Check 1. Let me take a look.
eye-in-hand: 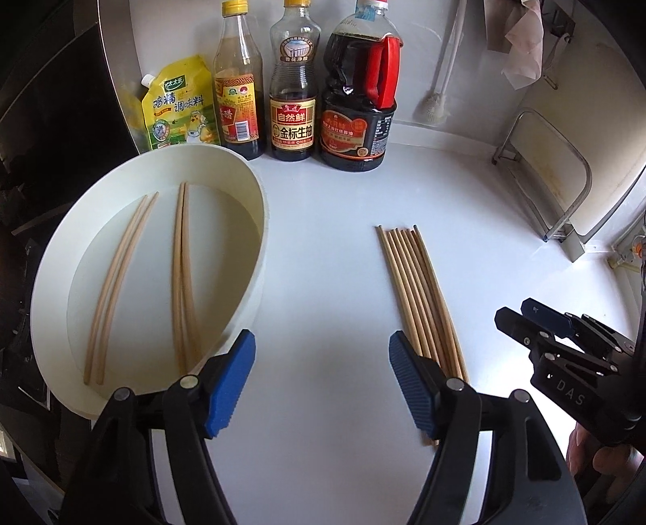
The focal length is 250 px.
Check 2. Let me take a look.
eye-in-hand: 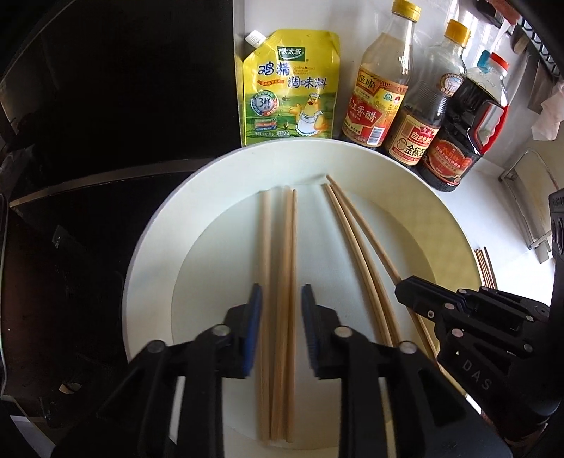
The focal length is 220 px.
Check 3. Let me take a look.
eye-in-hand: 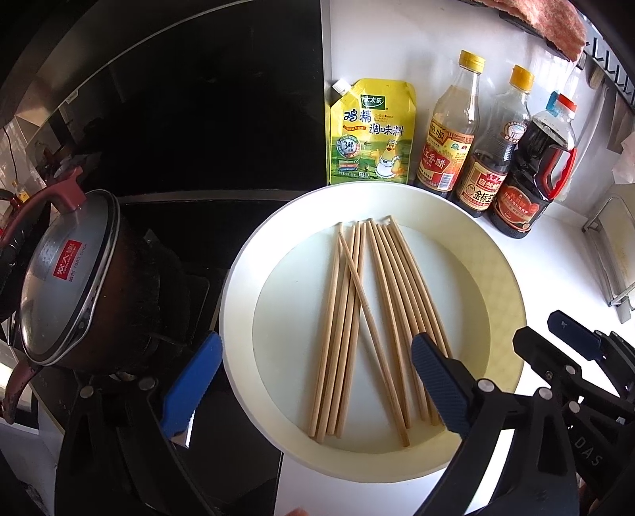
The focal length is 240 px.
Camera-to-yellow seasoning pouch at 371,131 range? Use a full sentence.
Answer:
Along the camera's viewing axis, the yellow seasoning pouch at 371,131 is 31.2 cm out.
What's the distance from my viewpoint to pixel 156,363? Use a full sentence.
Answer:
The camera is separated from pixel 156,363 by 19.4 cm.
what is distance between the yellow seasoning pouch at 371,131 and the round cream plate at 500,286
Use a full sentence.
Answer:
The distance of the yellow seasoning pouch at 371,131 from the round cream plate at 500,286 is about 27.1 cm.
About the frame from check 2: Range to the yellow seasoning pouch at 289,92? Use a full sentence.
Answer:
The yellow seasoning pouch at 289,92 has a depth from the camera of 23.7 cm.
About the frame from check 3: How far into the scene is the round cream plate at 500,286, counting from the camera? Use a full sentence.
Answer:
The distance between the camera and the round cream plate at 500,286 comes out to 21.1 cm.
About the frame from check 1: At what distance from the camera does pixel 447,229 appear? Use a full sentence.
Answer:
Pixel 447,229 lies at roughly 29.0 cm from the camera.
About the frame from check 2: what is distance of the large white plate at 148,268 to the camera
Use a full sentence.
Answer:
From the lens, the large white plate at 148,268 is about 13.5 cm away.
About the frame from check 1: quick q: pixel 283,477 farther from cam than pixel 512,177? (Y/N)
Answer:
N
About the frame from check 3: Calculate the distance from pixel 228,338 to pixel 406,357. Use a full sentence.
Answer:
distance from pixel 228,338 to pixel 406,357 is roughly 16.4 cm
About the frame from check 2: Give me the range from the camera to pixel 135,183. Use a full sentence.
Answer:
The distance between the camera and pixel 135,183 comes out to 25.0 cm.
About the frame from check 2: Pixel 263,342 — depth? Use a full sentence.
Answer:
As far as I can tell, pixel 263,342 is 15.3 cm from the camera.
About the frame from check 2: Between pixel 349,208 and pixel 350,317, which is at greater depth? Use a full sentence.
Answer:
Between pixel 349,208 and pixel 350,317, the object deeper in the scene is pixel 349,208.
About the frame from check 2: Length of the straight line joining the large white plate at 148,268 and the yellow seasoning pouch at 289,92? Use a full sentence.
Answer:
distance from the large white plate at 148,268 to the yellow seasoning pouch at 289,92 is roughly 25.8 cm
